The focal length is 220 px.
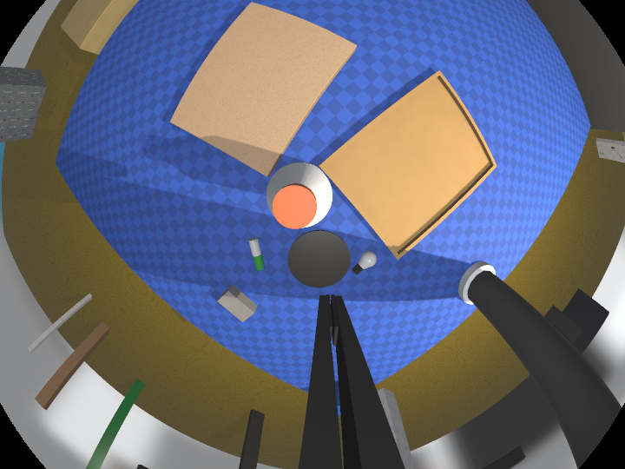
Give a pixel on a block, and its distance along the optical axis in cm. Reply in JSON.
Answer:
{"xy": [237, 303], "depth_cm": 34.2}

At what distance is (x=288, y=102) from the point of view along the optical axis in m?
0.246

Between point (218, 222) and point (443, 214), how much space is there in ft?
1.152

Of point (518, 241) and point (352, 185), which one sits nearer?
point (352, 185)

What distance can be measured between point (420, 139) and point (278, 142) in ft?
0.665

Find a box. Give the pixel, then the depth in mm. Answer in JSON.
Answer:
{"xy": [260, 84], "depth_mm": 237}

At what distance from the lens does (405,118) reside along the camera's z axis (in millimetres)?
266

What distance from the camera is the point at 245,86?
9.32 inches

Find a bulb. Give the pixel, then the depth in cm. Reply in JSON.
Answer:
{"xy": [365, 262], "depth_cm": 31.6}

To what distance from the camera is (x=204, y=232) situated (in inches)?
12.80

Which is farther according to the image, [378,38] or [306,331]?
[306,331]

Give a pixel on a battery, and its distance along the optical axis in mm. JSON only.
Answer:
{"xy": [256, 254], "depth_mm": 321}

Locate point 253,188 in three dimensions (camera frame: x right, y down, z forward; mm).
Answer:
(-85, -65, 304)

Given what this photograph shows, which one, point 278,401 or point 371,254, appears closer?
point 371,254

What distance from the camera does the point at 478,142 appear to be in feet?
0.884

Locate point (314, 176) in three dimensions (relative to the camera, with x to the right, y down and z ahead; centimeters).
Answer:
(0.2, -4.7, 17.5)

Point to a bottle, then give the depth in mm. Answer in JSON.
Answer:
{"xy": [297, 197], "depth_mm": 144}

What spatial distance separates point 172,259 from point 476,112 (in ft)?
1.925

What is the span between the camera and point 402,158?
0.285 m

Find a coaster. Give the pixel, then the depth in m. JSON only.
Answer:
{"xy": [319, 259], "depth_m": 0.334}

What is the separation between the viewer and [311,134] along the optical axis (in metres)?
0.279

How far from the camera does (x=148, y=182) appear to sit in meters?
0.297

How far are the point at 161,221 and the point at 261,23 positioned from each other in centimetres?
35.4
